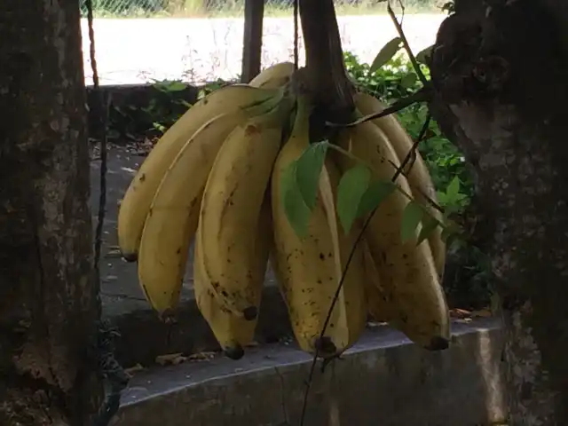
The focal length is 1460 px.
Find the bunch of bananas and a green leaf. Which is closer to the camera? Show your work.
Bunch of bananas: at (256, 227), depth ≈ 113.3 cm
Green leaf: at (294, 201), depth ≈ 101.1 cm
Compare the depths: 101.1 < 113.3
Closer: green leaf
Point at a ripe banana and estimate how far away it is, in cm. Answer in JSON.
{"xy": [313, 262], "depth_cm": 108.8}
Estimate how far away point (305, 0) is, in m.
1.099
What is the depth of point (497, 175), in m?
0.906
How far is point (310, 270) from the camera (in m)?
1.088
